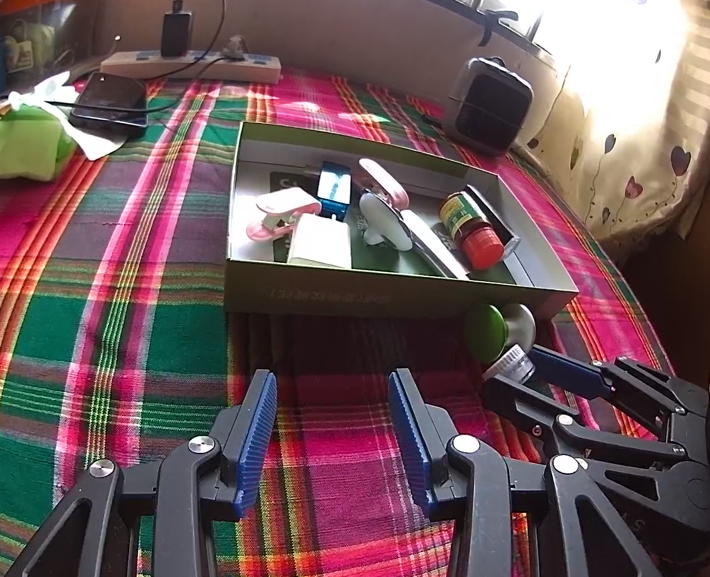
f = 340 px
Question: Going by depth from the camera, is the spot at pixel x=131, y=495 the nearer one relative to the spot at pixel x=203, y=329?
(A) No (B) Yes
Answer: (B) Yes

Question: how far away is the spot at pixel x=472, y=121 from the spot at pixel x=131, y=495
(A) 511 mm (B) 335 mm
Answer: (A) 511 mm

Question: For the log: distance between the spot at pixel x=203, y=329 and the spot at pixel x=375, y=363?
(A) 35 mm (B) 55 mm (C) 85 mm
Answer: (C) 85 mm

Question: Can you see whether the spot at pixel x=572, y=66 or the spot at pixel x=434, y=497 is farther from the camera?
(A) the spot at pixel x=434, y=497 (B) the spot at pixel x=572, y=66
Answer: (B) the spot at pixel x=572, y=66

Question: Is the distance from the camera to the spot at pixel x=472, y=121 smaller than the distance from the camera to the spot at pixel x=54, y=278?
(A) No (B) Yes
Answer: (A) No

